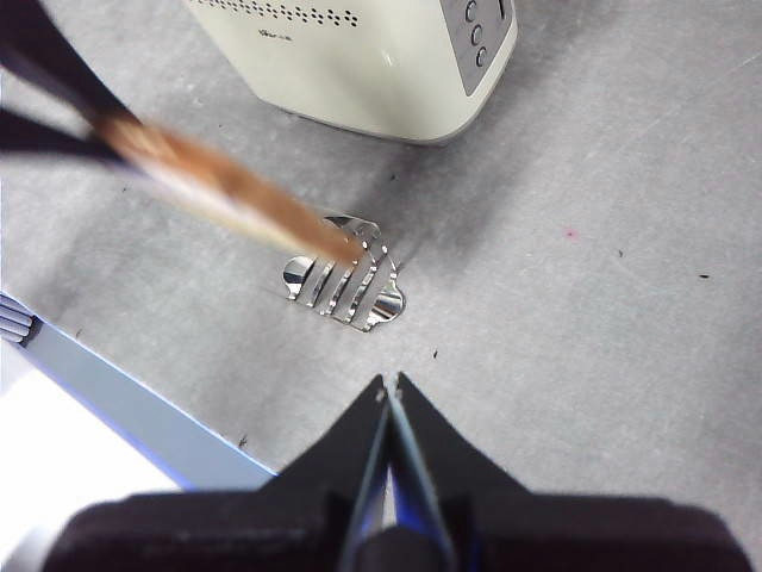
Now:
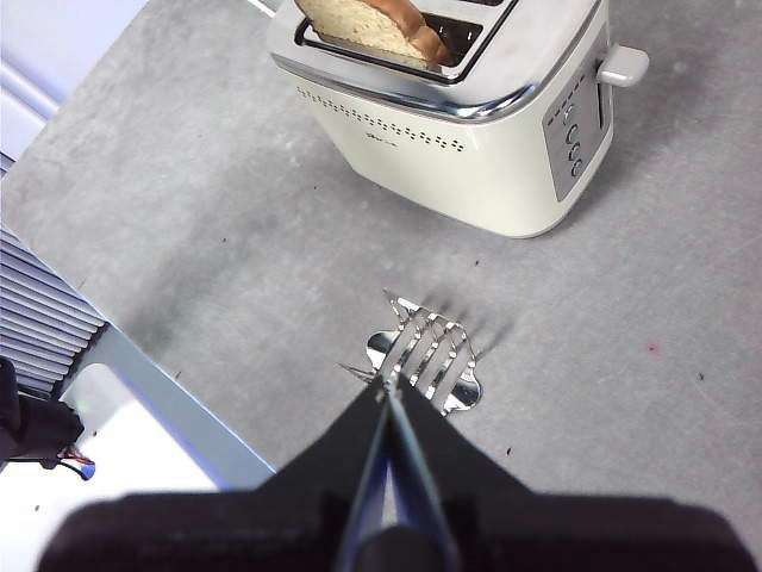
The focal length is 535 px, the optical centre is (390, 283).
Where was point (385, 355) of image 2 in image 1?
[303, 280]
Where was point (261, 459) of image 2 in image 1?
[171, 404]
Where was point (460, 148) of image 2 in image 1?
[354, 21]
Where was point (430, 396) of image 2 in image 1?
[352, 313]
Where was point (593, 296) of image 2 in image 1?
[510, 193]
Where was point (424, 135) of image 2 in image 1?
[315, 12]
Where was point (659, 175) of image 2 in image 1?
[565, 72]
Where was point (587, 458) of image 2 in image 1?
[514, 348]
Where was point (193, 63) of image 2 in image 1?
[87, 22]
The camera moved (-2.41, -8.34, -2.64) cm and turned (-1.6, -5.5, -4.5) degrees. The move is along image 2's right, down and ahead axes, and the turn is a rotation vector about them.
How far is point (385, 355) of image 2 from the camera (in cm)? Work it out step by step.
Same point in image 1: (303, 280)
Lens distortion: small
With the camera's turn undone = (303, 280) rotated by (1.6, 5.5, 4.5) degrees = (356, 260)
Parallax in y = 260 - 355 = -95 px
Pixels from centre = 260 - 283 = -23 px
Depth = (focal length × move down - pixels from centre × move ahead) / parallax = (535 × (-8.34) - (-23) × (-2.64)) / (-95) = (-4461.9 - 60.72) / (-95) = -4522.62 / (-95) = 47.6 cm
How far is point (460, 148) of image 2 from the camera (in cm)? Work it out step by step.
Same point in image 1: (354, 21)
Lens distortion: small
With the camera's turn undone = (354, 21) rotated by (1.6, 5.5, 4.5) degrees = (427, 2)
Parallax in y = 2 - 148 = -146 px
Pixels from centre = 2 - 283 = -281 px
Depth = (focal length × move down - pixels from centre × move ahead) / parallax = (535 × (-8.34) - (-281) × (-2.64)) / (-146) = (-4461.9 - 741.84) / (-146) = -5203.74 / (-146) = 35.6 cm
